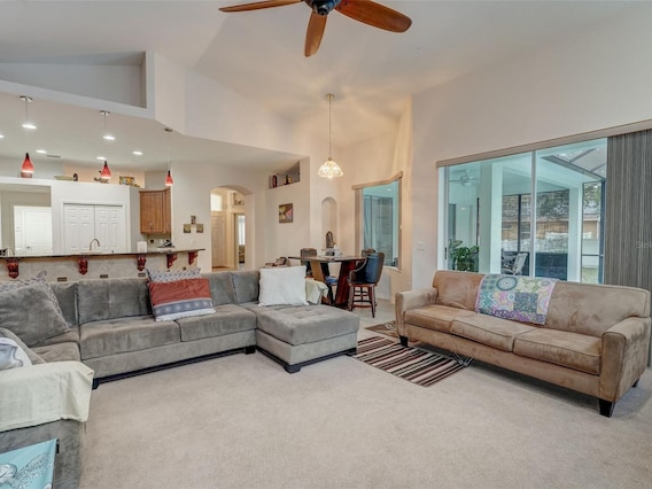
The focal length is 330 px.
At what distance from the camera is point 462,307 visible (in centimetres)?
373

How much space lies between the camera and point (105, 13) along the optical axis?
140 inches

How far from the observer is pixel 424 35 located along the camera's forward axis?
150 inches

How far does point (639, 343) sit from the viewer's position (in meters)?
2.59

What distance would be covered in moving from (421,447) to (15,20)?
18.1ft

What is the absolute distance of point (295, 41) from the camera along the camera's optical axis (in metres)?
4.15

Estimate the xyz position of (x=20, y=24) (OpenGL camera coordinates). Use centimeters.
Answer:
(-339, 243, -349)

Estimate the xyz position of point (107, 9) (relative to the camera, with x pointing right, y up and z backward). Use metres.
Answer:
(-2.40, 2.58, -3.50)

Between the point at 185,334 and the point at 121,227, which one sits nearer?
the point at 185,334

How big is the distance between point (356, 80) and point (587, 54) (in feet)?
8.72

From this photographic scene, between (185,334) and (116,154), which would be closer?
(185,334)

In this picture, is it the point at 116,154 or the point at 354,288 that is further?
the point at 116,154

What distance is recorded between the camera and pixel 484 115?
439cm

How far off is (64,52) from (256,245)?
530 cm

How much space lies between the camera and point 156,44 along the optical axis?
435 centimetres

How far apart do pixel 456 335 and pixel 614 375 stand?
45.2 inches

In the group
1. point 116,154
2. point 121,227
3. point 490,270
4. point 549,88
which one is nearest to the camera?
point 549,88

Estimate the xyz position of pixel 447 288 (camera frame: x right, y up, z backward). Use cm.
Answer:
(140, -52, -393)

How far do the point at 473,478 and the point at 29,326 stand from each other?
311 centimetres

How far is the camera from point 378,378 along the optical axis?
2959 mm

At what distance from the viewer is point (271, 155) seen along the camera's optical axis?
6717mm

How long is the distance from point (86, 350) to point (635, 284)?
194 inches

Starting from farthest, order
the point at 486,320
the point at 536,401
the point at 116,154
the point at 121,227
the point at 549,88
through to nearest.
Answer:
the point at 121,227 → the point at 116,154 → the point at 549,88 → the point at 486,320 → the point at 536,401
